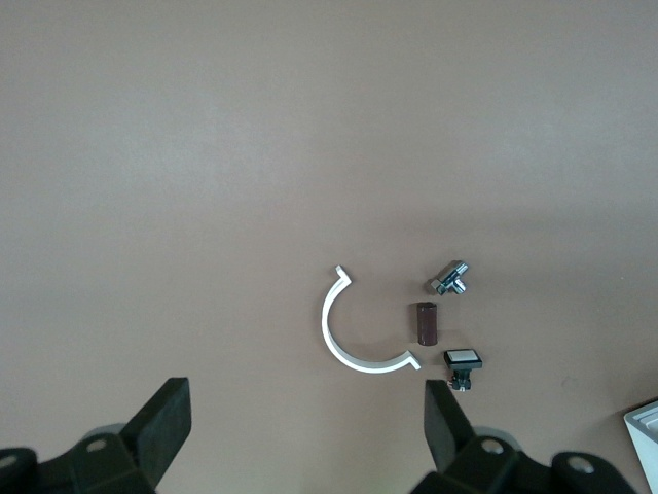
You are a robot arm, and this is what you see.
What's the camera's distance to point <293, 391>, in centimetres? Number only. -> 64.0
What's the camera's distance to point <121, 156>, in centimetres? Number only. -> 57.5
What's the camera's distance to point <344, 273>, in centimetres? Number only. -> 59.0
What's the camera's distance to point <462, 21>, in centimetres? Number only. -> 54.6
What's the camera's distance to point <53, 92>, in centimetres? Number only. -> 55.9
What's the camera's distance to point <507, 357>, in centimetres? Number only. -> 63.2
